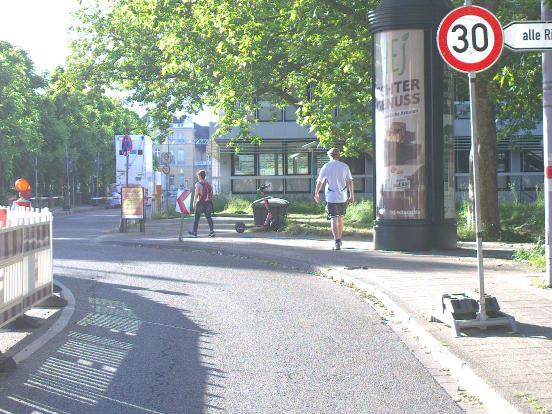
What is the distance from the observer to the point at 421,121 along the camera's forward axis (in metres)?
21.2

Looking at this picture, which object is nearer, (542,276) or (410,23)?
(542,276)

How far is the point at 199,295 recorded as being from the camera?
15.3 metres

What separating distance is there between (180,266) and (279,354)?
9847 millimetres

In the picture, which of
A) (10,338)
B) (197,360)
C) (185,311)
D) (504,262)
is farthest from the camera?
(504,262)

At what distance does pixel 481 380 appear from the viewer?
844cm

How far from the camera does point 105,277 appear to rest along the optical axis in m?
18.3

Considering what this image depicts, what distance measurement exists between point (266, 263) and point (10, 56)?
45002 mm

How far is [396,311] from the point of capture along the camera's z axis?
44.4 feet

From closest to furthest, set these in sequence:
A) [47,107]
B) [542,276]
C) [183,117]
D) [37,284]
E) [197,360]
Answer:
[197,360] < [37,284] < [542,276] < [183,117] < [47,107]

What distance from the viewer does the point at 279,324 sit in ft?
40.6

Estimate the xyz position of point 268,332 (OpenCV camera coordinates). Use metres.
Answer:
(-0.07, 1.22, 11.53)

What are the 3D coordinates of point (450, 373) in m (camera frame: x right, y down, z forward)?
(1.38, 1.31, 9.36)

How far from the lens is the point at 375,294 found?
1501 cm

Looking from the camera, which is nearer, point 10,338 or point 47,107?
point 10,338

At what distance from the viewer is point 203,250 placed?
23855 millimetres

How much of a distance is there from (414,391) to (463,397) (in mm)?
387

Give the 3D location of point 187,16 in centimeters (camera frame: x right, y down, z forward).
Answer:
(-216, -462, 2877)

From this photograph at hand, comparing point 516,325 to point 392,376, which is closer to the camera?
point 392,376

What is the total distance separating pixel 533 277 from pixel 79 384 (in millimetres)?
8358

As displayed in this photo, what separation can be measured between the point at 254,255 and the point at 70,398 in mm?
13731

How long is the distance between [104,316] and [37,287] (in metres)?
0.87

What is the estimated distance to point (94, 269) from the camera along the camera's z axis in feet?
64.0
